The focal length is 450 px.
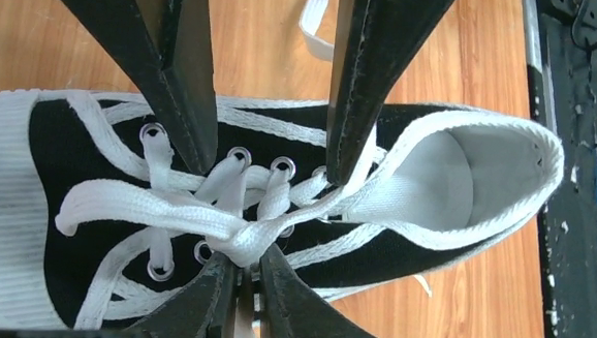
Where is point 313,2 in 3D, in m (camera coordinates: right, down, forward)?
(0.007, -0.090, 0.252)

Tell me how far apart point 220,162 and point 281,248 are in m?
0.035

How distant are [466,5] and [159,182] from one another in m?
0.273

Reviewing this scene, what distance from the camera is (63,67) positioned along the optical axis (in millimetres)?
177

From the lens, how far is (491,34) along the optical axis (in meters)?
0.334

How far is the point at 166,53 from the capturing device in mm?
86

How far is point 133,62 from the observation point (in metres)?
0.085

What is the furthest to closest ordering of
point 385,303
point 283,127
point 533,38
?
1. point 533,38
2. point 385,303
3. point 283,127

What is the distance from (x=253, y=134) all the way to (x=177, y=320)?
0.274 ft

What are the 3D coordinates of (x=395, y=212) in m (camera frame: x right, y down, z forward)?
(0.035, 0.016, 0.168)

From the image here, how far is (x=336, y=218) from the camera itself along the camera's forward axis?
0.504 feet

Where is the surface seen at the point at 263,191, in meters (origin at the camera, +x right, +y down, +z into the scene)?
(-0.012, 0.008, 0.148)

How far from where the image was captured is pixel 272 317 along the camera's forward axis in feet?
0.285

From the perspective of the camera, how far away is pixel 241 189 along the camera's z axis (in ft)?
0.460

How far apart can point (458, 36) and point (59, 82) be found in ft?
0.823

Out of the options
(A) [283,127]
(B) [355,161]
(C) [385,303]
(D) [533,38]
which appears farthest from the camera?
(D) [533,38]

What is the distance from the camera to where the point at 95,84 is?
0.596 ft

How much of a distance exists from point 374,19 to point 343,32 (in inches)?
0.53

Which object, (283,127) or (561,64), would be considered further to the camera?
(561,64)

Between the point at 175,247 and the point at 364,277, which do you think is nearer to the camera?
the point at 175,247

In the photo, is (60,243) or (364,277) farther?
(364,277)

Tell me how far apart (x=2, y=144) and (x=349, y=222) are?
4.37 inches

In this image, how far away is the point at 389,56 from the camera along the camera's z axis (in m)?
0.086
